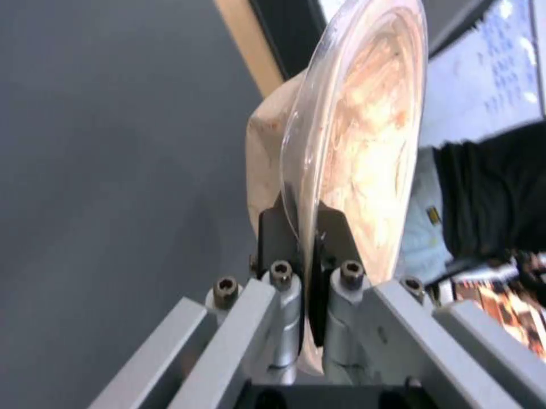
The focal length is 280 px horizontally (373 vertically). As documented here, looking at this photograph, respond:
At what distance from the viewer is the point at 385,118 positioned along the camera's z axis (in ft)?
0.555

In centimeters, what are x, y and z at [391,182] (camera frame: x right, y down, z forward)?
(8.0, -1.3, 18.5)

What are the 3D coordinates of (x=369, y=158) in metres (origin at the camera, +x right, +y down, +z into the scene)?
(0.061, -0.023, 0.173)

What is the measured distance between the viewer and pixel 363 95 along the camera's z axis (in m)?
0.158

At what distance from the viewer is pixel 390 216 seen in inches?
7.55

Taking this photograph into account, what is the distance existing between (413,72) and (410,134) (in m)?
0.031

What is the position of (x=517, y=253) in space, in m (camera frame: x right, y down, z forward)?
(0.819, 0.112, 0.916)

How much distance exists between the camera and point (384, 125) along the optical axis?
0.170m

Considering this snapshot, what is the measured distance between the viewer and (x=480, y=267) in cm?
97.7

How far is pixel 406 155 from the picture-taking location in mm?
186

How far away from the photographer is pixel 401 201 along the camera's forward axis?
194 mm

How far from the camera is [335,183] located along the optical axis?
17.1cm

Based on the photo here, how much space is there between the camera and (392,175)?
184 millimetres
